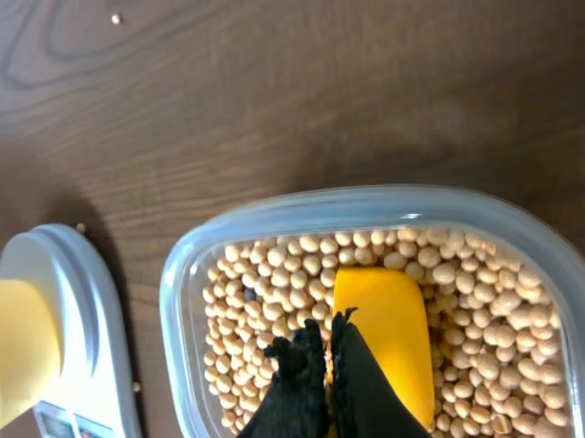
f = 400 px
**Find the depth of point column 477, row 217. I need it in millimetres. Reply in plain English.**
It's roughly 99 millimetres from the lens.

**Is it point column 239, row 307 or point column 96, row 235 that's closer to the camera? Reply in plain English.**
That would be point column 239, row 307.

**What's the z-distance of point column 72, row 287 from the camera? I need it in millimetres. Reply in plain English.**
It's 300 millimetres away.

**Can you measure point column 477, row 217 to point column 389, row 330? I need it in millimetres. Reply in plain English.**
My estimate is 43 millimetres.

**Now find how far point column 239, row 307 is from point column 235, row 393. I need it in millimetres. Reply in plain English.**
Approximately 40 millimetres.

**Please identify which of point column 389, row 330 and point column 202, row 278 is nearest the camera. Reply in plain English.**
The closer one is point column 389, row 330.

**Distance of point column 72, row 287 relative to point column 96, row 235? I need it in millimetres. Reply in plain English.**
It's about 54 millimetres.

